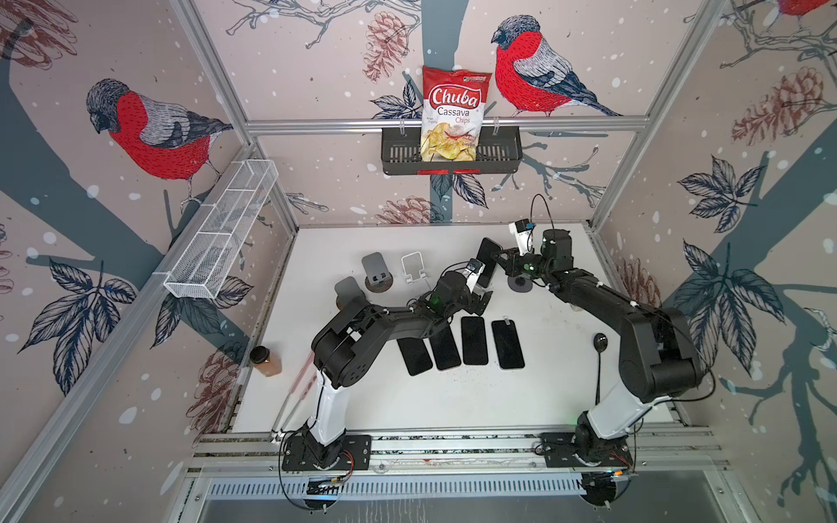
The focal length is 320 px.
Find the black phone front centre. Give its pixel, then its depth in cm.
(505, 336), 97.6 cm
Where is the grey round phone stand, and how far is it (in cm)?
(522, 286), 105.8 cm
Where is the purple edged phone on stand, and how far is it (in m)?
(446, 354), 0.902 m
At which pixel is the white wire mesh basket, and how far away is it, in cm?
(199, 268), 71.5 cm
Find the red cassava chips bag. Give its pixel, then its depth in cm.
(450, 132), 88.0 cm
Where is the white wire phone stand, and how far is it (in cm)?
(413, 264), 99.7 cm
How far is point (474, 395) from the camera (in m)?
0.836
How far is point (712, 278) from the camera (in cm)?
74.9
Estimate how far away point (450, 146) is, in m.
0.883
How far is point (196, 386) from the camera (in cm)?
76.6
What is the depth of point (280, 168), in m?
1.083
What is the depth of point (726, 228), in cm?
70.9
